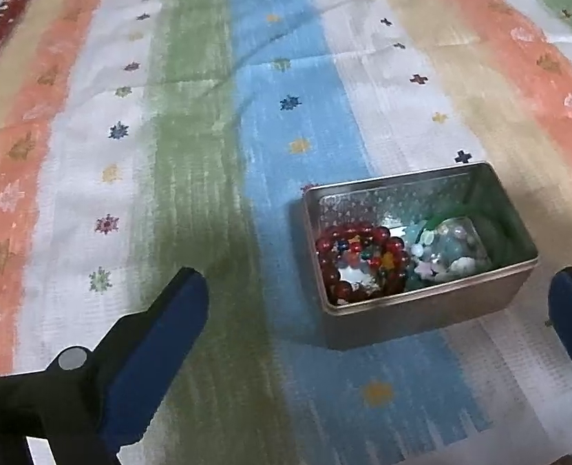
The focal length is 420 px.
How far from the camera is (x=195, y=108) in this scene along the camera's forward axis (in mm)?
421

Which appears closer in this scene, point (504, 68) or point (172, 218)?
point (172, 218)

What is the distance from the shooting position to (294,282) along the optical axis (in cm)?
31.3

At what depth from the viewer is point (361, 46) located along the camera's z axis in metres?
0.453

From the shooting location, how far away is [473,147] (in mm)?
365

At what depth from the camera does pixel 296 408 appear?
0.261 metres

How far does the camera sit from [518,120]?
380 millimetres

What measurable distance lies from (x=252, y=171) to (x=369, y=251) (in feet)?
0.420

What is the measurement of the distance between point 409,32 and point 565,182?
0.269 metres

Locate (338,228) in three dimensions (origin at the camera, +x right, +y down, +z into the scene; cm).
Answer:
(4.0, -0.3, 32.1)

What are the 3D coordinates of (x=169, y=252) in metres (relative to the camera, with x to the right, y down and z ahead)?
(-0.094, 0.018, 0.332)

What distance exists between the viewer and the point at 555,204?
1.057 feet

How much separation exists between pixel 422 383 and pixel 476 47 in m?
0.403

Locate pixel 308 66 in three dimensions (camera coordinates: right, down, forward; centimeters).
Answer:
(2.1, -18.2, 44.3)

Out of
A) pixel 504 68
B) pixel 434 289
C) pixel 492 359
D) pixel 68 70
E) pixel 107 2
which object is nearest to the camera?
pixel 434 289

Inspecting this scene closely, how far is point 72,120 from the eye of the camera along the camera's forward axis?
426 mm

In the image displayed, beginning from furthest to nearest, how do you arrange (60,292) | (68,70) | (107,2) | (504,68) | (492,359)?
(107,2)
(68,70)
(504,68)
(60,292)
(492,359)

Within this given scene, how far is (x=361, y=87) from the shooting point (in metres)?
0.419

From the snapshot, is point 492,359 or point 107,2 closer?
point 492,359

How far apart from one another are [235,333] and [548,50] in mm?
508

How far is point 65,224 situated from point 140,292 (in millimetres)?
111

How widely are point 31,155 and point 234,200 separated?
0.251 meters

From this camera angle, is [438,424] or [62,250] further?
[62,250]
